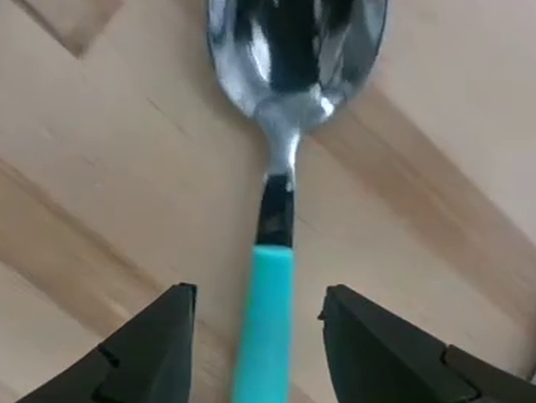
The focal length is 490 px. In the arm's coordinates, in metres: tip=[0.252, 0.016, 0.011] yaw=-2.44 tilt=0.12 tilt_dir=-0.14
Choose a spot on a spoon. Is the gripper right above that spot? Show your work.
Spoon: at (293, 65)
Spot straight below the gripper: (270, 281)
Offset right in the picture: about 0.004 m
Offset up in the picture: about 0.054 m
Picture right, in the arm's axes = (cos(yaw), sin(yaw)) = (cos(-2.44), sin(-2.44)) = (-0.764, -0.645)
Picture up, in the arm's axes = (-sin(yaw), cos(yaw)) = (0.645, -0.764)
Move = offset right * picture right + offset up * picture up = 0.004 * (-0.764, -0.645) + 0.054 * (0.645, -0.764) = (0.032, -0.044) m
Target = tip + move = (0.252, 0.016) + (0.032, -0.044) = (0.284, -0.028) m
Distance to move = sqrt(0.032^2 + (-0.044)^2) = 0.054 m
Lined up (within 0.02 m)? 0.054 >= 0.02, so no
